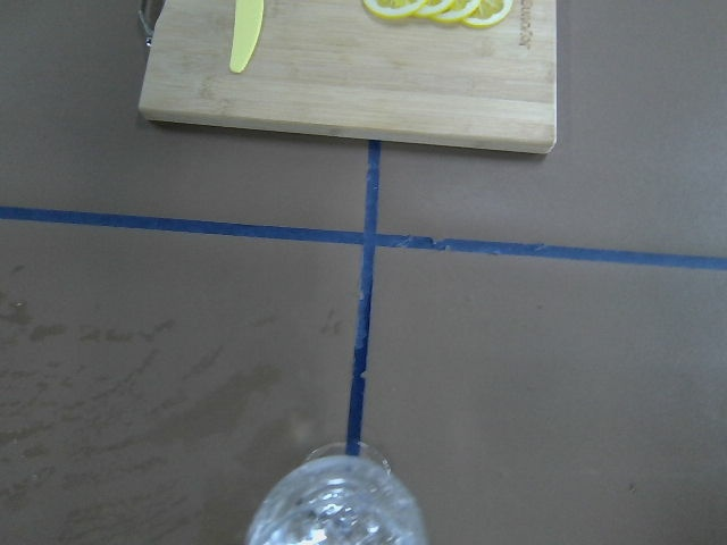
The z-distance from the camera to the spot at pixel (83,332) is 39 cm.
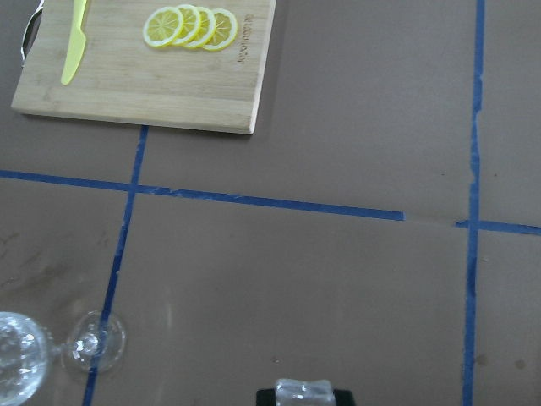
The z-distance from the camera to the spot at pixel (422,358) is 40 cm.
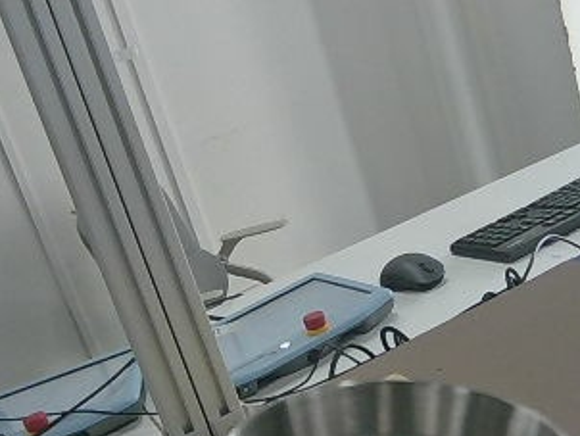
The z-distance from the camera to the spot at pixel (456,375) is 70 cm.
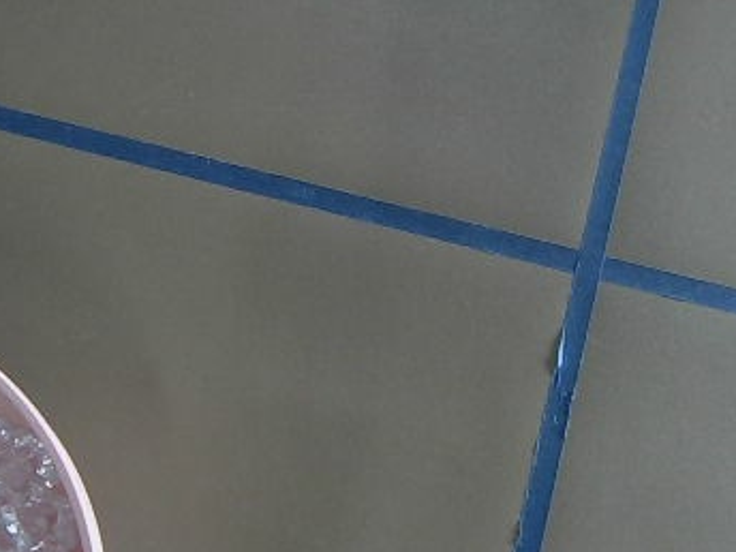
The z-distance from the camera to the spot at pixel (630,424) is 39 cm.
